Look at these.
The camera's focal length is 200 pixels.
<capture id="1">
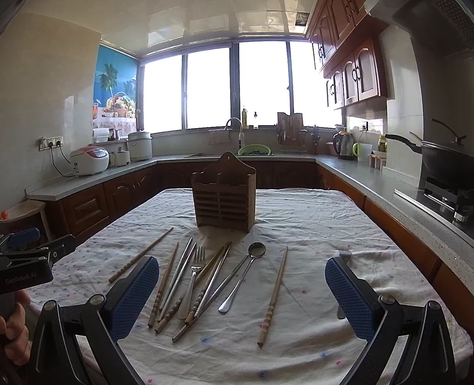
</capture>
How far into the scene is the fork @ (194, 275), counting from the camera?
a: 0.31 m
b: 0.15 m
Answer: a
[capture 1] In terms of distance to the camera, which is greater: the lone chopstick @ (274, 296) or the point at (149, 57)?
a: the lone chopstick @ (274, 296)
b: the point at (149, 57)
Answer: b
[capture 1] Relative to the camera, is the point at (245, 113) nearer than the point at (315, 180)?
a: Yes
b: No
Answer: b
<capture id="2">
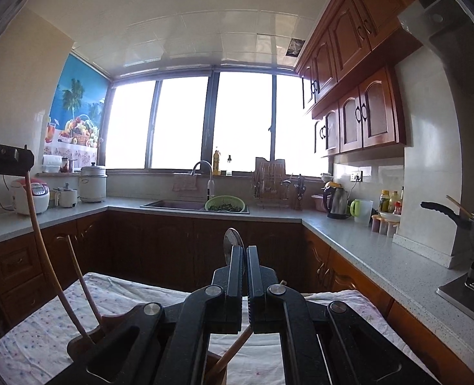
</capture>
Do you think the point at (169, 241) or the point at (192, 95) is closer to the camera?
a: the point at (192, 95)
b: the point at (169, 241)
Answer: b
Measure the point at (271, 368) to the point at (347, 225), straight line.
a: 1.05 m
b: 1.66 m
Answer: a
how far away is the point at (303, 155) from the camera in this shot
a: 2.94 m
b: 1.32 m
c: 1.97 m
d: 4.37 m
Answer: c
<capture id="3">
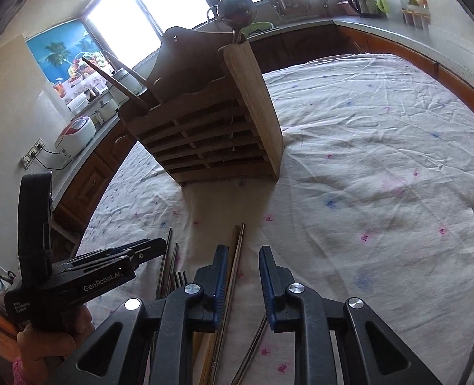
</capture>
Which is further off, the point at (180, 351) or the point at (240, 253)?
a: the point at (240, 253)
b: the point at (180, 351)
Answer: a
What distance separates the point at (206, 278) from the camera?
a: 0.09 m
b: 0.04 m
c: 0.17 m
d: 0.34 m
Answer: a
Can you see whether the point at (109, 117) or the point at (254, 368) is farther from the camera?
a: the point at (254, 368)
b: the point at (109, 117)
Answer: b
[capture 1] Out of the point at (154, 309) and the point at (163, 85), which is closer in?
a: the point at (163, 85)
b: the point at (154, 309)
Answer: b
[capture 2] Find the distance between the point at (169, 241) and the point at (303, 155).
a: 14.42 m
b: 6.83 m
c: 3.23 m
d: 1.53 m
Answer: d
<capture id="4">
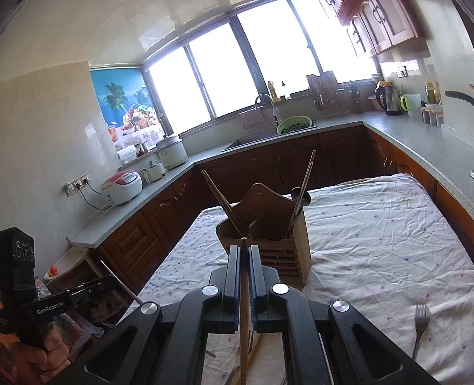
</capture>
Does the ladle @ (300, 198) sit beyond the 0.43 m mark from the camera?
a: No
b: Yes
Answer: a
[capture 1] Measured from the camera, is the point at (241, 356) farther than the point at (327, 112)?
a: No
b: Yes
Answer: a
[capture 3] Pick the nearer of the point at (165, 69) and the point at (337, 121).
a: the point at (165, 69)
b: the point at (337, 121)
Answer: a
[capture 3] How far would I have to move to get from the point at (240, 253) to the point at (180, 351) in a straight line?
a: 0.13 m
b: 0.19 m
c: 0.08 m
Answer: a
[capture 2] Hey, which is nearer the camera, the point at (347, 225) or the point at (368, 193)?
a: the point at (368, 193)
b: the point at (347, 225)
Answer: b
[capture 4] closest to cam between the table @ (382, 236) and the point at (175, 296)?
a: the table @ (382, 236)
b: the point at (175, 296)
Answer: a
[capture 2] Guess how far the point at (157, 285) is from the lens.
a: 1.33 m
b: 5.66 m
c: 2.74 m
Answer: a
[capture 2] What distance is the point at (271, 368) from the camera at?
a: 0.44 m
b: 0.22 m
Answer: b
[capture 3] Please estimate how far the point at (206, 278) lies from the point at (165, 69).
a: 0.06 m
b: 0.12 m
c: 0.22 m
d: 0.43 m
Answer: c
